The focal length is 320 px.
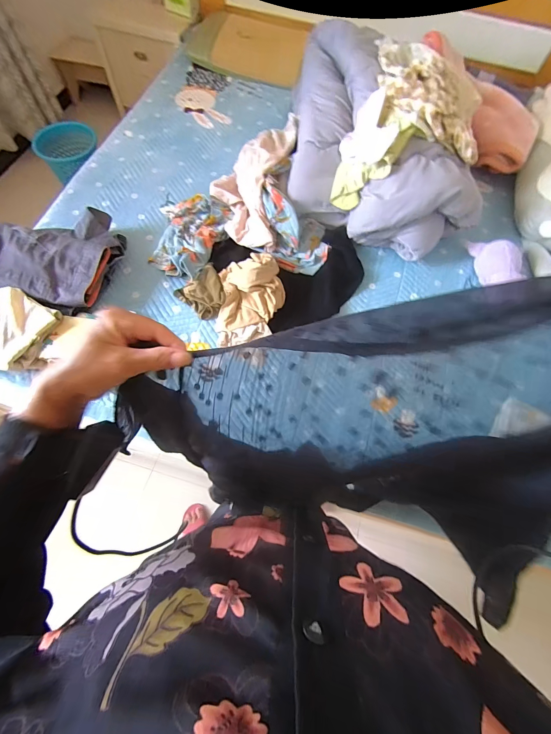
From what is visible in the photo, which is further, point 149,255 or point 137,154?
point 137,154

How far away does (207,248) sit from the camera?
42.10 inches

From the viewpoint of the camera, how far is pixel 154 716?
0.139m

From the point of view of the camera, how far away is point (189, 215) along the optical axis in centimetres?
113.1

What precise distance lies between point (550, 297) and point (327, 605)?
25.3 cm

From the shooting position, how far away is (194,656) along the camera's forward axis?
161 mm

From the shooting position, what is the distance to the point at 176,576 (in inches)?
8.00

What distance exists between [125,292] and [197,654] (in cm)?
102.3

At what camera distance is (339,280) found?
102.1 cm

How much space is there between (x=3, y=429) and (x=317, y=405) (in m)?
0.733

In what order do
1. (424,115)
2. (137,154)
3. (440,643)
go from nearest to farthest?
(440,643) → (424,115) → (137,154)

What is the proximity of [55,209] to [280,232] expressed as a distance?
0.783 meters

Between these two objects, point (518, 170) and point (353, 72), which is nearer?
point (353, 72)

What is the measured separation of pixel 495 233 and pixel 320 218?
0.713m

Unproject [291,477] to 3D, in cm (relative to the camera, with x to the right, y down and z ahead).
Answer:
(3.8, 26.8, 77.7)

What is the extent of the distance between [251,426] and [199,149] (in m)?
1.161

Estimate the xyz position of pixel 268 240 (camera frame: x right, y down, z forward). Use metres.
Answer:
(-0.024, -0.418, 1.060)

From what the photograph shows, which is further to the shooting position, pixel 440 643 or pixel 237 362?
pixel 237 362

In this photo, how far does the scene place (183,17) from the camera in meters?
1.675

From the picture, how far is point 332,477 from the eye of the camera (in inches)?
29.56

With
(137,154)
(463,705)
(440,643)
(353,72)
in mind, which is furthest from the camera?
(137,154)

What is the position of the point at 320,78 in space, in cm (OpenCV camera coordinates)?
(15.5, -98.6, 109.3)

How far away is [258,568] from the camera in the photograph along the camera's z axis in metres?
0.217
